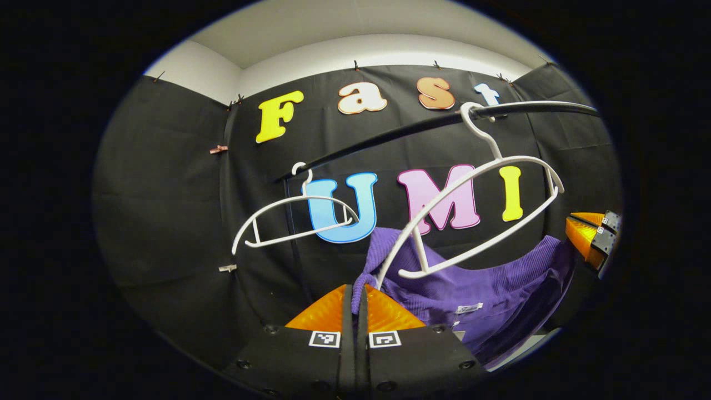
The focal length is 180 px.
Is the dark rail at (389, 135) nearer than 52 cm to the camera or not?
yep
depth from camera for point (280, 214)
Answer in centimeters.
73.1 cm
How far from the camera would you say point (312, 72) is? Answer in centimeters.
80.8 cm
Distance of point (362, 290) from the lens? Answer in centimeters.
11.8 cm
